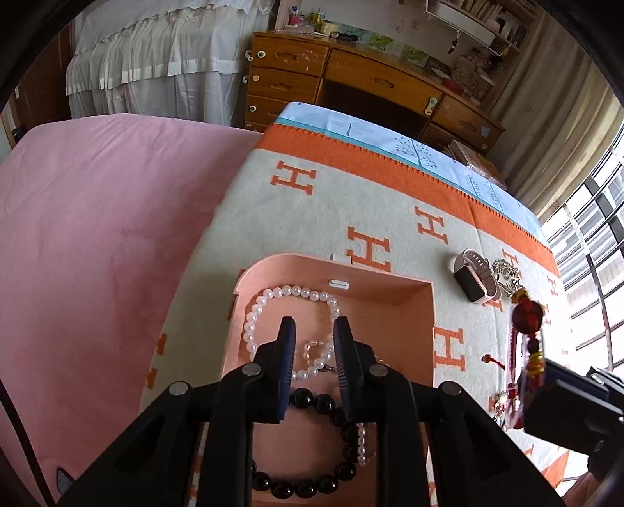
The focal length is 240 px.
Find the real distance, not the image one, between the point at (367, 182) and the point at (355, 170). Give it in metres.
Roughly 0.024 m in a straight line.
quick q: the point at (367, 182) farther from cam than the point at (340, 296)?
yes
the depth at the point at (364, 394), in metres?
Roughly 0.071 m.
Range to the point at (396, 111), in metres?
0.876 m, roughly.
